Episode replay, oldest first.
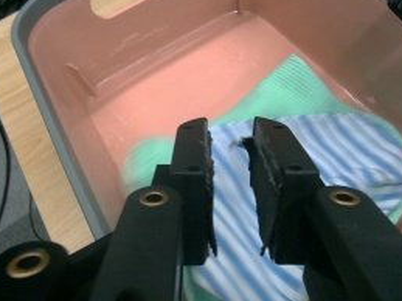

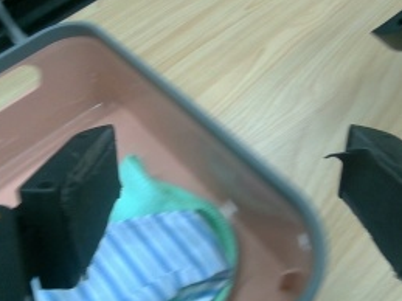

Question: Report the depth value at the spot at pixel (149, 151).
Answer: 29.1 centimeters

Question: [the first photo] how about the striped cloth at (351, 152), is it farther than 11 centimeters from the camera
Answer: yes

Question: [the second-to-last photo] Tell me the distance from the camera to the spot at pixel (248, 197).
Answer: 18.3 centimeters

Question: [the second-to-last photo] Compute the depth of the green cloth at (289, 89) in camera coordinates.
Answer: 21.6 centimeters

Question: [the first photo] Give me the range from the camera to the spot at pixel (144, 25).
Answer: 27.3 centimeters

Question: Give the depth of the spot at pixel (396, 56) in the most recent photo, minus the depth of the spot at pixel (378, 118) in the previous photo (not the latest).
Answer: 9.3 centimeters

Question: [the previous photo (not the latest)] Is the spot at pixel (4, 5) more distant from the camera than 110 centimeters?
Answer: yes

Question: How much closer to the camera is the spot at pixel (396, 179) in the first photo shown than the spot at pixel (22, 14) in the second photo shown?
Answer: 151.8 centimeters

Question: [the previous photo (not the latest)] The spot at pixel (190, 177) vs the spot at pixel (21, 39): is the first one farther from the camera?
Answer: no

